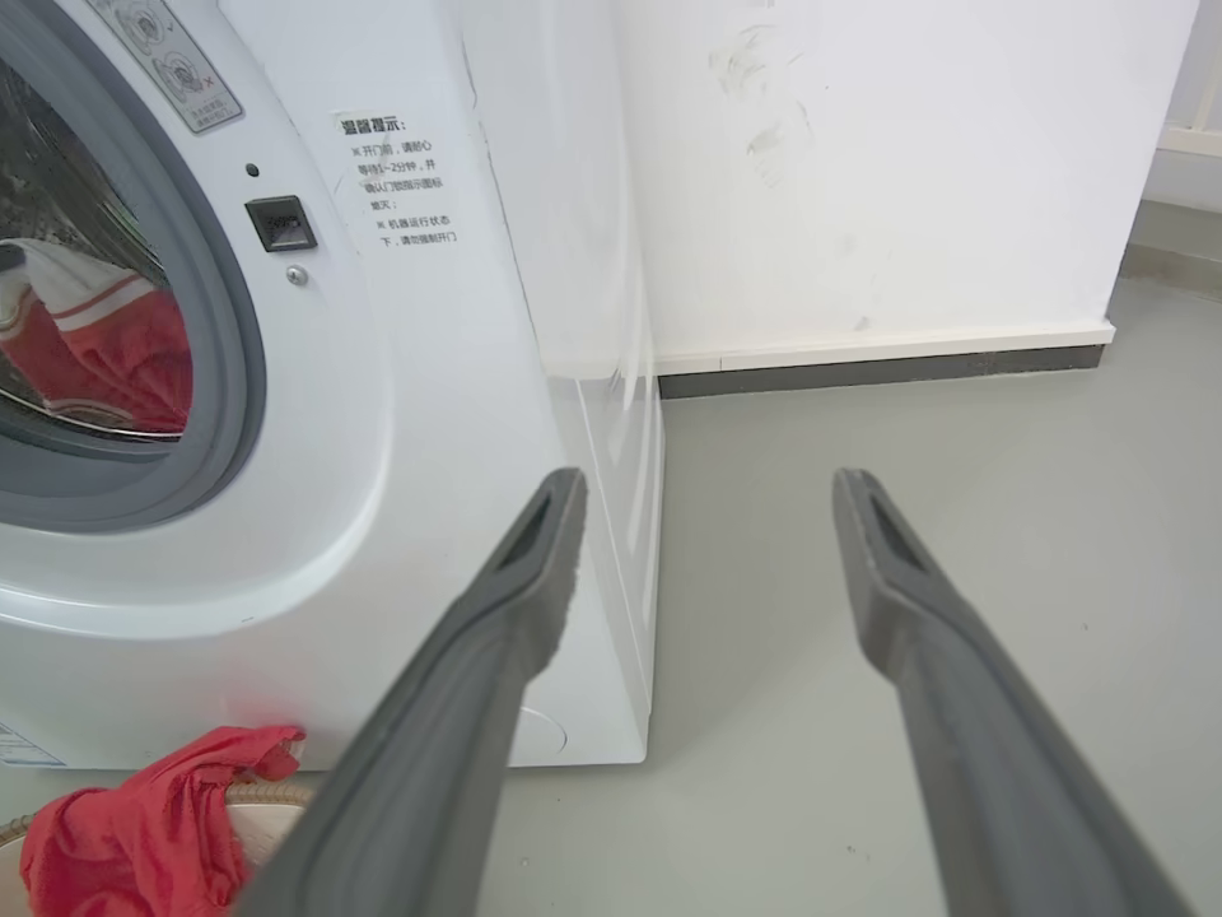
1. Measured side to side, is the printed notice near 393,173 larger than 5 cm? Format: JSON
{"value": false}
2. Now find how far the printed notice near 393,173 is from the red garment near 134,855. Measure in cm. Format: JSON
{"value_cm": 48.4}
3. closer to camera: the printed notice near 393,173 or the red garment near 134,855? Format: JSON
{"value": "printed notice"}
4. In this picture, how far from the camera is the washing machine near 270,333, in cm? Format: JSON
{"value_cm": 29.4}
